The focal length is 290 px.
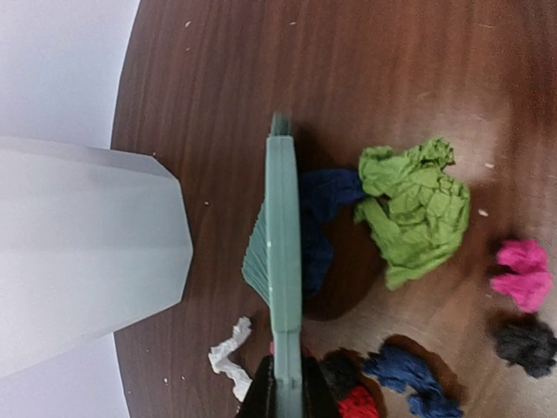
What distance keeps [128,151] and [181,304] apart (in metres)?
0.194

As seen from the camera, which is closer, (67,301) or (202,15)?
(67,301)

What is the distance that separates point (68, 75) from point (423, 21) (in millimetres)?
417

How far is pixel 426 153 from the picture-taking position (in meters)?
0.127

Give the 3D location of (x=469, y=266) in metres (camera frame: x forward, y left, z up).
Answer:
(0.122, -0.089, -0.023)

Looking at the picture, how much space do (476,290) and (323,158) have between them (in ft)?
0.360

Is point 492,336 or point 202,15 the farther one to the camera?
point 202,15

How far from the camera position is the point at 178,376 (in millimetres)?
293

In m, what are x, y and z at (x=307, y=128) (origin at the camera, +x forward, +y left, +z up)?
(0.169, -0.013, 0.053)

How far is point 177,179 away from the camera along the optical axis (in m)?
0.252

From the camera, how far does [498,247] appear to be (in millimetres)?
113

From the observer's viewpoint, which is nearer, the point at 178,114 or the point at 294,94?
the point at 294,94

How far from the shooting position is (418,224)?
0.130 m

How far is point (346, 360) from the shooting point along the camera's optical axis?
0.162 meters

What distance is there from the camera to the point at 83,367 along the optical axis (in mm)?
402

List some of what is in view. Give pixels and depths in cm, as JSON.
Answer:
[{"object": "green wad", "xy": [411, 213], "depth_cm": 13.1}, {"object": "navy strip", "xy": [324, 196], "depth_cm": 15.3}, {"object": "mint brush", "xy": [283, 252], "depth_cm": 8.5}]

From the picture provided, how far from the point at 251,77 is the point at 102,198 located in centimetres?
13.4

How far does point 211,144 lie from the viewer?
0.221m
